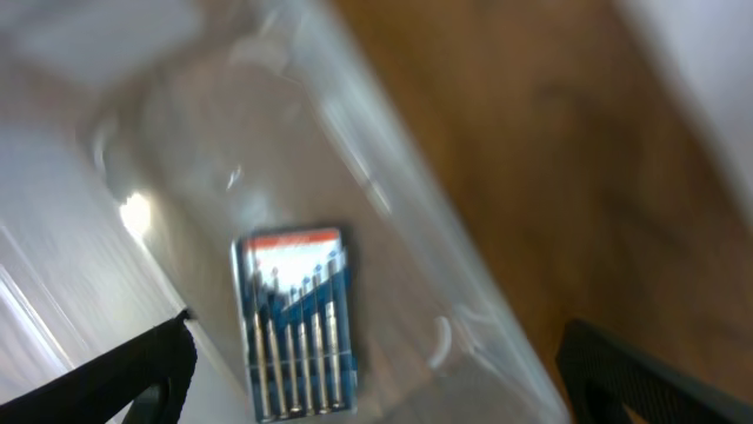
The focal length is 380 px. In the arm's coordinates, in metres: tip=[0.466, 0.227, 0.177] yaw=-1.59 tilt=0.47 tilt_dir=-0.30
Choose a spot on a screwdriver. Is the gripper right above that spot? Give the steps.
Screwdriver: at (318, 278)
Where the gripper would land: (338, 264)
Error right in the picture ≈ -0.014 m
Error up in the picture ≈ -0.009 m
Picture right, in the arm's axes = (cos(yaw), sin(yaw)) = (cos(-1.59), sin(-1.59)) = (-0.019, -1.000)
Picture up, in the arm's axes = (-sin(yaw), cos(yaw)) = (1.000, -0.019)
Move = error right · picture right + error up · picture up = -0.014 · (-0.019, -1.000) + (-0.009) · (1.000, -0.019) = (-0.009, 0.014) m
Target = tip + move = (0.466, 0.227) + (-0.009, 0.014) = (0.457, 0.241) m
Length of the move = √((-0.009)² + 0.014²) = 0.017 m
Lined up (within 0.02 m)? 0.017 < 0.02, so yes
